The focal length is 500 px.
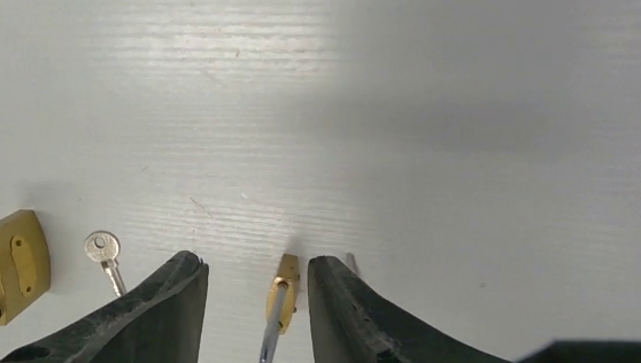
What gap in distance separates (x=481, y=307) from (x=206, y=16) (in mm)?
189

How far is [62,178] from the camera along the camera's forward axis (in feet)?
0.799

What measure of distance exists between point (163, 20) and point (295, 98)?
0.070 m

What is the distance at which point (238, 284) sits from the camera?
10.00 inches

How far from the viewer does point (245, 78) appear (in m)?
0.225

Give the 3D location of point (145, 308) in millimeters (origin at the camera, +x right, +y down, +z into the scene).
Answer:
(-33, 24, 89)

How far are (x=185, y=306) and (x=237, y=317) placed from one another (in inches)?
6.42

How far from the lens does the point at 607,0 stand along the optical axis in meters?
0.210

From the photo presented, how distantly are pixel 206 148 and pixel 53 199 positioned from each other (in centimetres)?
9.0

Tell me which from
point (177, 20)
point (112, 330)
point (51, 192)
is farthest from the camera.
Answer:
point (51, 192)

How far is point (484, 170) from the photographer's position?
0.231 metres

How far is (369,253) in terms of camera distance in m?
0.245

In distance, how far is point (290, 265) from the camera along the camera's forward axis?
0.246 metres

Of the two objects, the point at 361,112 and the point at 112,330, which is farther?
the point at 361,112

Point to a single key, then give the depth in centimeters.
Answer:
(103, 255), 25.4 centimeters

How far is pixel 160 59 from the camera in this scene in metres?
0.225

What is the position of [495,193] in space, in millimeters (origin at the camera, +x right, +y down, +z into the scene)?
(78, 6, 234)
